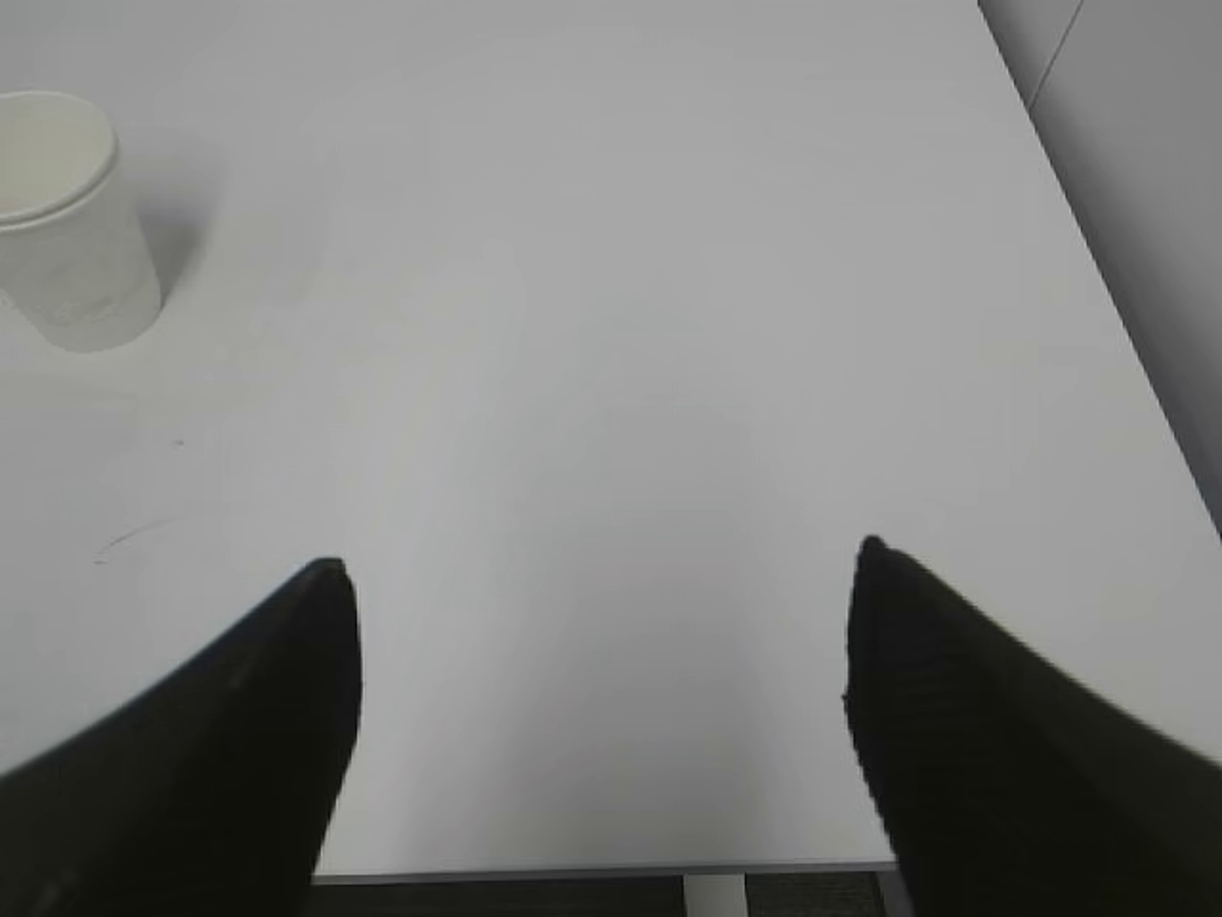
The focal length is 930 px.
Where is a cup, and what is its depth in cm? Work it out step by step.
Position in the image: (67, 218)
Edges: (81, 98), (81, 352)
Apparent span = 352 - 98 = 254 px
Physical span ≈ 10.5 cm
Depth = focal length * physical span / apparent span = 930 * 10.5 / 254 = 38.4 cm
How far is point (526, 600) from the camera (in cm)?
35.8
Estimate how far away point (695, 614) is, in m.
0.359
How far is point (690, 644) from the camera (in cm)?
35.2
